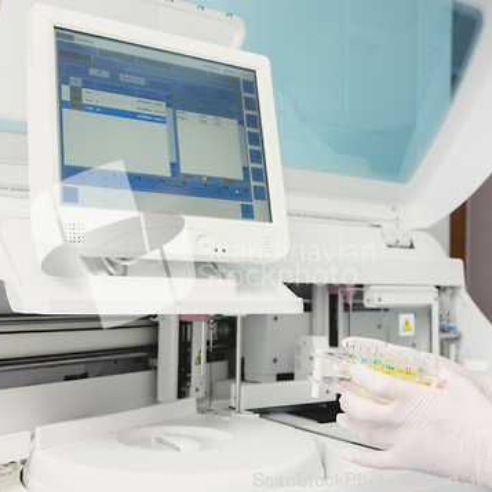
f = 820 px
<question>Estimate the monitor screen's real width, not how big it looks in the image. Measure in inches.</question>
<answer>12.8 in</answer>
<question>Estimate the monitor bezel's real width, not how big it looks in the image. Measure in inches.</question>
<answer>14.7 in</answer>
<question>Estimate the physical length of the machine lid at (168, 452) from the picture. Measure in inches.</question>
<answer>15.1 in</answer>
